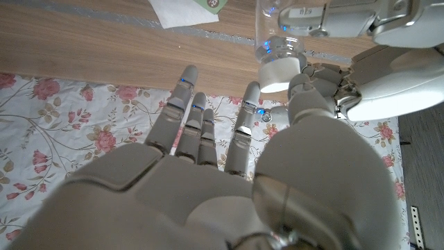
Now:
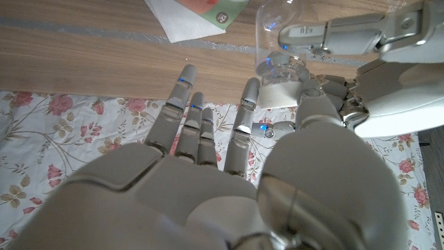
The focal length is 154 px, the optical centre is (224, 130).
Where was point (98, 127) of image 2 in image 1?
[87, 114]
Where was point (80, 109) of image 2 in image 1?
[67, 94]
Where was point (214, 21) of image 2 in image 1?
[205, 5]
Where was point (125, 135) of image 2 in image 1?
[115, 122]
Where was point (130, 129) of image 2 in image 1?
[121, 117]
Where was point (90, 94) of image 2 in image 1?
[78, 78]
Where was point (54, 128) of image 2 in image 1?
[39, 112]
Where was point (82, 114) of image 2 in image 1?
[69, 100]
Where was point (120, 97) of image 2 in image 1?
[110, 84]
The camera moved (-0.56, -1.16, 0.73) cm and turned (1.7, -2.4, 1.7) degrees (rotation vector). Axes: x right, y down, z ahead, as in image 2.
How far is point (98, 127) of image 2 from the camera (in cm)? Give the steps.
Match in image 1: (87, 114)
Lens distortion: small
Corrected for the turn = (87, 114) rotated by (-1.7, 2.4, -1.7) degrees = (98, 123)
Parallax in y = 123 − 127 = -4 px, too small to triangulate
Depth by eye ≈ 47.7 cm
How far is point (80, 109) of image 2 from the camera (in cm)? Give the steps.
Match in image 1: (67, 94)
Lens distortion: small
Corrected for the turn = (67, 94) rotated by (-1.7, 2.4, -1.7) degrees = (80, 104)
Parallax in y = 104 − 109 = -5 px, too small to triangulate
Depth by eye ≈ 46.9 cm
